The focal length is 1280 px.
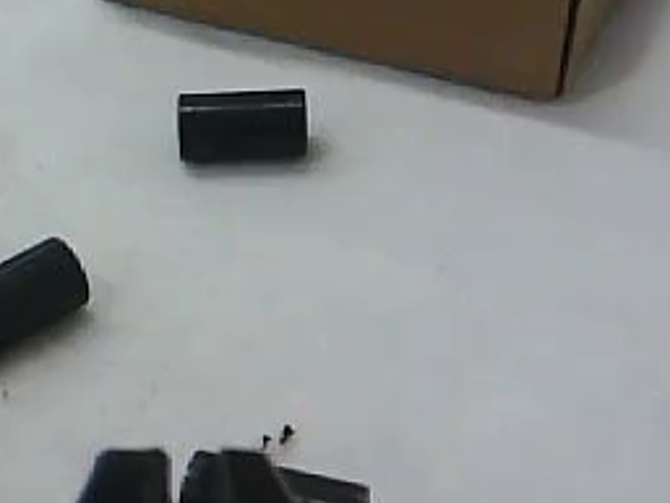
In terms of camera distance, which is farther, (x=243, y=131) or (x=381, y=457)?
(x=243, y=131)

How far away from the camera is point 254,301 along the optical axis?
289mm

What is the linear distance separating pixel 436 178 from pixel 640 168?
0.049 m

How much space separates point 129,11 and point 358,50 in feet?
0.243

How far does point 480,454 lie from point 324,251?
2.62 inches

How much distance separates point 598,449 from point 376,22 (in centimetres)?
14.1

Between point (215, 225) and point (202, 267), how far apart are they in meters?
0.015

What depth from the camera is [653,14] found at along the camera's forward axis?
38.0 centimetres

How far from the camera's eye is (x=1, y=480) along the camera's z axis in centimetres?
25.0

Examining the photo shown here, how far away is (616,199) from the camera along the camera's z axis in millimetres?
317

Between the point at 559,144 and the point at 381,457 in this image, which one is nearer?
the point at 381,457

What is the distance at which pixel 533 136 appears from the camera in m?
0.335

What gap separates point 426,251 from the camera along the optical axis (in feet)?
0.993

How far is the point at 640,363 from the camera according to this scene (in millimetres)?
277

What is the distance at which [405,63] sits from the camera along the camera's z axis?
0.356m

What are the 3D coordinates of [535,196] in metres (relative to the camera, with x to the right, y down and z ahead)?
(0.048, -0.013, 0.317)

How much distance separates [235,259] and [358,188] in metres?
0.039

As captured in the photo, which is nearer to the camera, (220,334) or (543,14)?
(220,334)

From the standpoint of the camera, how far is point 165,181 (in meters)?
0.321

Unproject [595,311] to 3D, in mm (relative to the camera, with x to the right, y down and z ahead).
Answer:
(56, 13, 289)

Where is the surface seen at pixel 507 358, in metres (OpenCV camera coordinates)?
(0.036, 0.022, 0.278)
